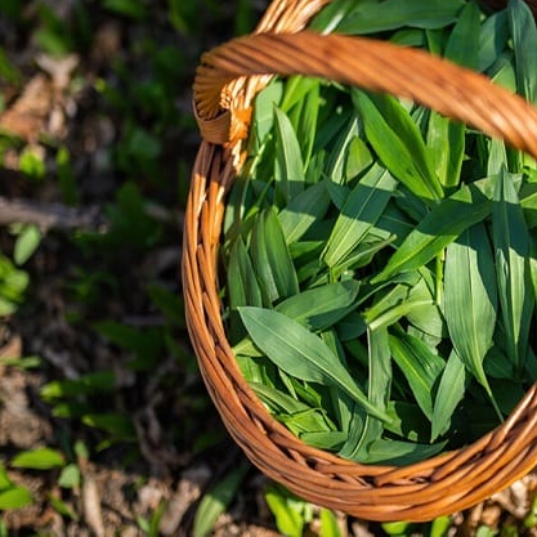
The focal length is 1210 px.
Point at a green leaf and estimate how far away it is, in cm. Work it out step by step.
Location: (513, 269)
Edges: (502, 169), (520, 372)
Size in the image = √((520 − 502)² + (372 − 169)²) = 204 px
Actual size ≈ 14.3 cm
Depth = focal length × actual size / size in the image = 1210 × 14.3 / 204 = 84.8 cm
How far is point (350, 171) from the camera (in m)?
0.90
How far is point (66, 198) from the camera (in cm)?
110.5
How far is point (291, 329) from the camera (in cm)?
85.4
